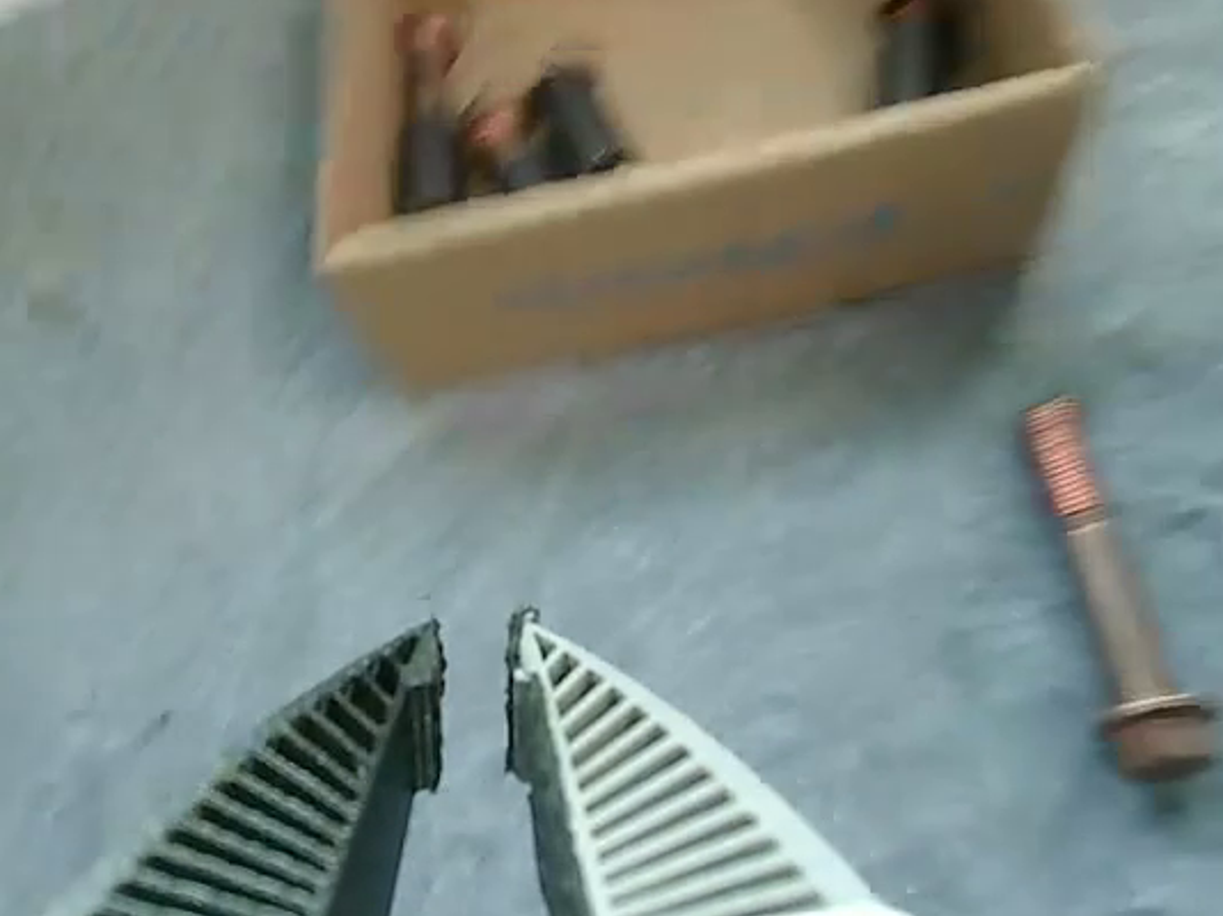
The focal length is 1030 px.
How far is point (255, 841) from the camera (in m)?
0.093
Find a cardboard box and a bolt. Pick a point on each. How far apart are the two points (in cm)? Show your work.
Cardboard box: at (688, 241), depth ~ 21.7 cm
Bolt: at (1105, 605), depth ~ 19.0 cm
Gap in the image plane ~ 10.2 cm
Depth gap = 21.7 - 19.0 = 2.7 cm
Straight-line distance = sqrt(gap in the image plane**2 + depth gap**2) = sqrt(10.2**2 + 2.7**2) = 10.6 cm
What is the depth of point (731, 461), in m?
0.227
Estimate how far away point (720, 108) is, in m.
0.269
